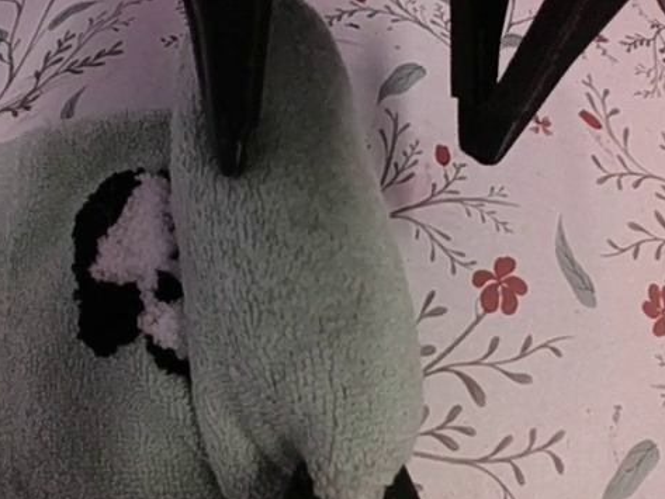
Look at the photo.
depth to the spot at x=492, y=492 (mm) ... 114
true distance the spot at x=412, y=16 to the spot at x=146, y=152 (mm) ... 124
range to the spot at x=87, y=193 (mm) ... 126
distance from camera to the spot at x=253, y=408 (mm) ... 86
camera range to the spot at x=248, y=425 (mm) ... 89
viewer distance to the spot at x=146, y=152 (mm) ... 130
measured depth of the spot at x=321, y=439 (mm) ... 77
